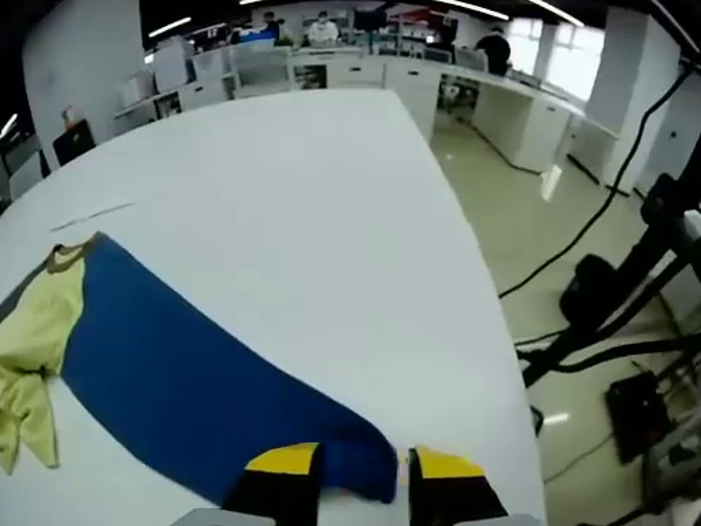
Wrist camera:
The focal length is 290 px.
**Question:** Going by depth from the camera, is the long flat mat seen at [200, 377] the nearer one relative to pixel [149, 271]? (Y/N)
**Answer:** Y

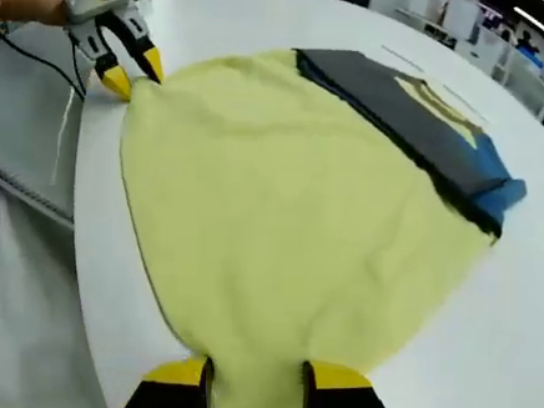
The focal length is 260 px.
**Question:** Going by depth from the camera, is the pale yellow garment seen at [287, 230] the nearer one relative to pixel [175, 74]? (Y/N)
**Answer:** Y

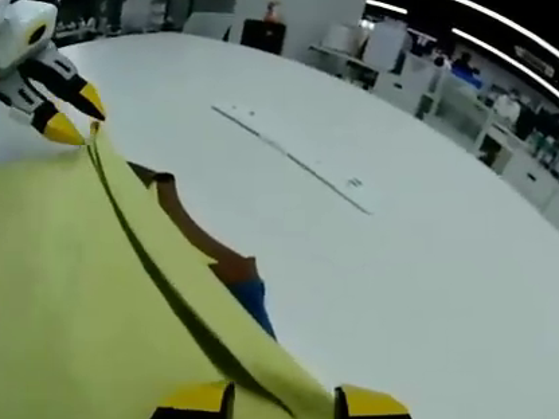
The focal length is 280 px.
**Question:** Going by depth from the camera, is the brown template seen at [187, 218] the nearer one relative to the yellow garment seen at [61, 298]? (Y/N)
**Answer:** N

